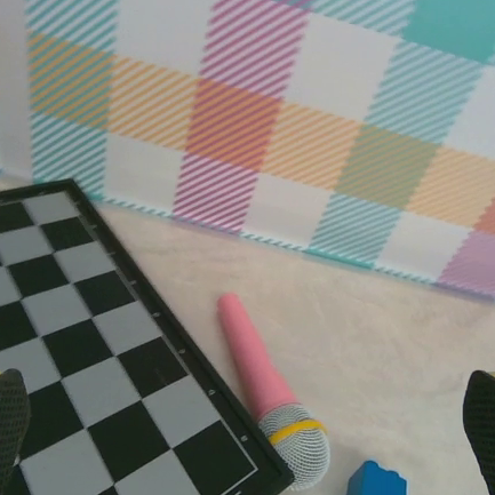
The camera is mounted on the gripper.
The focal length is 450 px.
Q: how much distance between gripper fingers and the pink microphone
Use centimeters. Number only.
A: 24.2
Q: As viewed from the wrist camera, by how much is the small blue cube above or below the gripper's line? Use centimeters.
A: 22.6 down
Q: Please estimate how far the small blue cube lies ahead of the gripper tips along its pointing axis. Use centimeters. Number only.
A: 13.3
